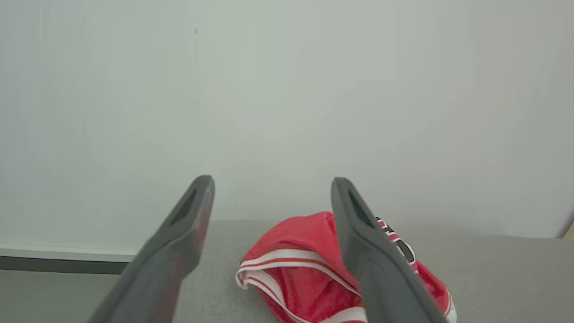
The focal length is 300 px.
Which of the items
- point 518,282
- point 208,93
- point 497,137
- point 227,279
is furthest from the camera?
point 497,137

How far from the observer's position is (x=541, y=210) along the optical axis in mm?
1011

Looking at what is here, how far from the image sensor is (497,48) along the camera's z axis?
0.714m

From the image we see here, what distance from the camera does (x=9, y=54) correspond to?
0.494 meters

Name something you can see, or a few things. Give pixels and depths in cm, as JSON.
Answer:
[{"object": "sofa", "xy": [528, 291], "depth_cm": 40.1}, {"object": "jersey", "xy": [308, 285], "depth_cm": 28.1}]

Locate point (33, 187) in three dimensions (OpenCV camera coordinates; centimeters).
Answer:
(-52.6, 5.3, 58.8)

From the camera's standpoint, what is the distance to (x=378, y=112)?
71.2cm

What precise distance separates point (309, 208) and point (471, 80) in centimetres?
50.4

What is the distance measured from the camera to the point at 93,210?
2.099ft

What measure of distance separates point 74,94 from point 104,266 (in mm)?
405

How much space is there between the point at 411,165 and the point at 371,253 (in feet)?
2.558

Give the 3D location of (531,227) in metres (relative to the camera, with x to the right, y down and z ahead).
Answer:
(0.853, 0.231, 1.040)

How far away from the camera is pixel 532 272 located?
0.445 meters

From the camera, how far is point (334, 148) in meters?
0.723

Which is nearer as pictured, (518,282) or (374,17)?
(518,282)

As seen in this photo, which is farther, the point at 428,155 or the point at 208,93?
the point at 428,155

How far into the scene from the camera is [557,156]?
3.005ft

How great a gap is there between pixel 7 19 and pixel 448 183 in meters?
1.048
